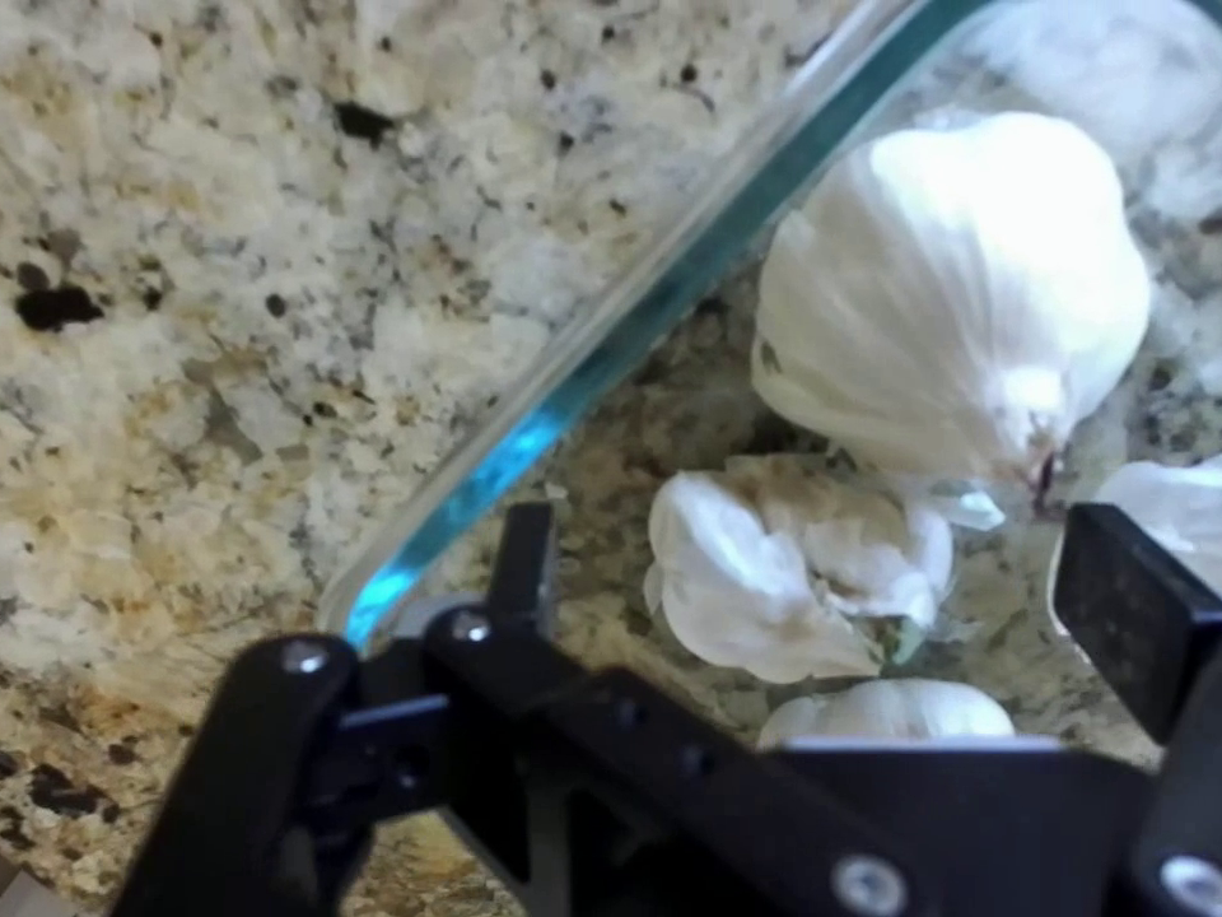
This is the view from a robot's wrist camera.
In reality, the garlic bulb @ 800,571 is 0.053 meters wide.
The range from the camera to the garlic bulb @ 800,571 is 0.162 meters.
